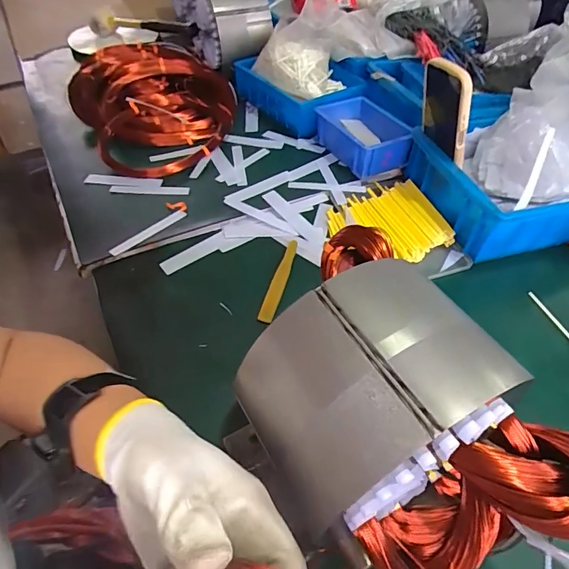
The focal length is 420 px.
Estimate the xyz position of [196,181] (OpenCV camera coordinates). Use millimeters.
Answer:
(-129, -150, 615)

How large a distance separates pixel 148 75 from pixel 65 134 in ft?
0.585

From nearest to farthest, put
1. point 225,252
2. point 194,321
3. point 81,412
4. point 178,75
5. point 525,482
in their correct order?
point 525,482 < point 81,412 < point 194,321 < point 225,252 < point 178,75

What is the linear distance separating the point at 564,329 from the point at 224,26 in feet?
2.364

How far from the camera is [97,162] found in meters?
0.640

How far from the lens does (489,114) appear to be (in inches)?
23.76

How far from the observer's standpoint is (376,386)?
0.205 meters

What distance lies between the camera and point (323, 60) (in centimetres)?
70.9

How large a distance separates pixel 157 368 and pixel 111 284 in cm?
13.2

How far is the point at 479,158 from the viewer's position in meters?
0.578

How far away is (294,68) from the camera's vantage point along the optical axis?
0.693 meters

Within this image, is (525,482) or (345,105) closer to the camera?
(525,482)

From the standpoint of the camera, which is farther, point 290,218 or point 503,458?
point 290,218

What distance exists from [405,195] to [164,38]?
661mm

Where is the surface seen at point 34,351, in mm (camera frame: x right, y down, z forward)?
(-210, 56, 355)

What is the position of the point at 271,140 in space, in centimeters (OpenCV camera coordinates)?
(-2.2, -23.8, 69.8)

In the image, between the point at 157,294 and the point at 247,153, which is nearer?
the point at 157,294

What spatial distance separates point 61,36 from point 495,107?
97.0 cm

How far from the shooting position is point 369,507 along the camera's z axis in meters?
0.221

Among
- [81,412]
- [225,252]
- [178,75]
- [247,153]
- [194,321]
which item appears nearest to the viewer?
[81,412]

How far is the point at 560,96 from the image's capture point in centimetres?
49.9

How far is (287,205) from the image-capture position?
59.1 centimetres

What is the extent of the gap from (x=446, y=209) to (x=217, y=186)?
317 millimetres
